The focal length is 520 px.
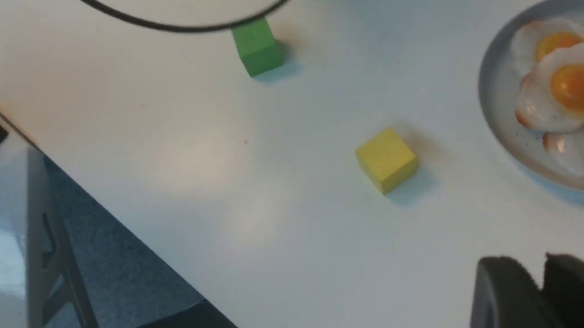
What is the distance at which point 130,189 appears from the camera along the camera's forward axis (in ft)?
1.579

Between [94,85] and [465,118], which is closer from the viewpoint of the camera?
[465,118]

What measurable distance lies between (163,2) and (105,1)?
0.070 meters

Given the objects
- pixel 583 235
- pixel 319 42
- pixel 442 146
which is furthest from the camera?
pixel 319 42

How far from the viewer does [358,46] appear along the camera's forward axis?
1.614ft

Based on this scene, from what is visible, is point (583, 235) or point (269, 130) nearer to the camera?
point (583, 235)

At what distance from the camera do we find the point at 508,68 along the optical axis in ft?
1.449

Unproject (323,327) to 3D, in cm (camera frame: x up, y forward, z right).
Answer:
(-12.5, 39.9, 2.4)

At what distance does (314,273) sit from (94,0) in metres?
0.383

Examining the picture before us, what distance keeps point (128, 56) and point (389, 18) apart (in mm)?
266

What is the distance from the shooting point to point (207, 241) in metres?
0.446

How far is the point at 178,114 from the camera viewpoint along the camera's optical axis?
50.4 centimetres

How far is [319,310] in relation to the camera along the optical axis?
0.404m

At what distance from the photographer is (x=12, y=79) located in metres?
0.566

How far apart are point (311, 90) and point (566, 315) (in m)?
0.405

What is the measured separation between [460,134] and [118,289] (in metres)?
1.029

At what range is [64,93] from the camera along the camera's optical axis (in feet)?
1.784

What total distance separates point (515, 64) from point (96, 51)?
16.21 inches

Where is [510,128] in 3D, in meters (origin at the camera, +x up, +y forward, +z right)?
(0.029, 0.424, 0.180)

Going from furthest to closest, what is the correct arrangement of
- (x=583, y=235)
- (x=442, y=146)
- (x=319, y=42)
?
1. (x=319, y=42)
2. (x=442, y=146)
3. (x=583, y=235)

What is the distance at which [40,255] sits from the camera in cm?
51.4

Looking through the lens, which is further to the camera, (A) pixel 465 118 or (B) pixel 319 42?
(B) pixel 319 42

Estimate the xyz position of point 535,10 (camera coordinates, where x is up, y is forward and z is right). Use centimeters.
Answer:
(13.3, 44.6, 21.1)
